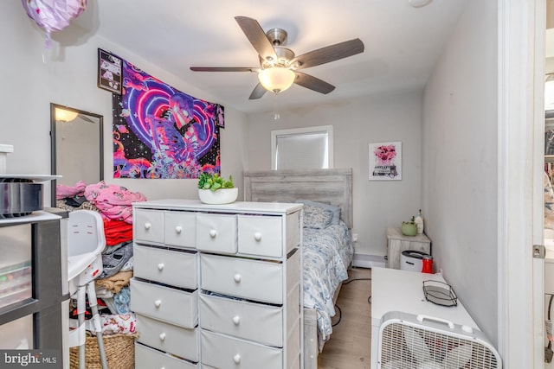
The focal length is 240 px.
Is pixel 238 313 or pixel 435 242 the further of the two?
pixel 435 242

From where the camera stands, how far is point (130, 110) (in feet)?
7.03

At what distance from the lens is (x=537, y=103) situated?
3.36ft

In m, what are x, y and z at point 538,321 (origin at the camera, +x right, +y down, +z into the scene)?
(1.11, 0.58, 1.03)

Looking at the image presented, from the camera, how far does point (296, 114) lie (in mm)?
3875

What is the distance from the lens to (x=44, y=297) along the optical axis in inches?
24.2

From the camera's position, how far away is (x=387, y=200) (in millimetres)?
3402

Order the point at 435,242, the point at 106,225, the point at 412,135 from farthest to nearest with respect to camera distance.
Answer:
the point at 412,135
the point at 435,242
the point at 106,225

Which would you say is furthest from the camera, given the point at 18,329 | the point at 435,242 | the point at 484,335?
the point at 435,242

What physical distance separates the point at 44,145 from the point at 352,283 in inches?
127

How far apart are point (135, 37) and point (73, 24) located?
1.26 feet

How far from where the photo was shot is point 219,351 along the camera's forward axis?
1.39 m

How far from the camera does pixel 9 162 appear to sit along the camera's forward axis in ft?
4.62

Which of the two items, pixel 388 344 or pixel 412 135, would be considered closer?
pixel 388 344

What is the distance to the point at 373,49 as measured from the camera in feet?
7.16

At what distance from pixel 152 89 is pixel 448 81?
8.55ft

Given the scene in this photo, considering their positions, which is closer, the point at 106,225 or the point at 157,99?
the point at 106,225

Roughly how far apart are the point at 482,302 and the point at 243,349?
128cm

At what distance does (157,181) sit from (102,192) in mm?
808

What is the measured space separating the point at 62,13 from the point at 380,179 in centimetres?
346

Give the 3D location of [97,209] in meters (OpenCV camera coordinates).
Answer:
(-1.18, 0.16, 1.60)

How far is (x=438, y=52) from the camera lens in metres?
2.21

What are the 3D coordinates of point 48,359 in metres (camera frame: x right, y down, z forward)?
(-0.57, 0.44, 0.61)
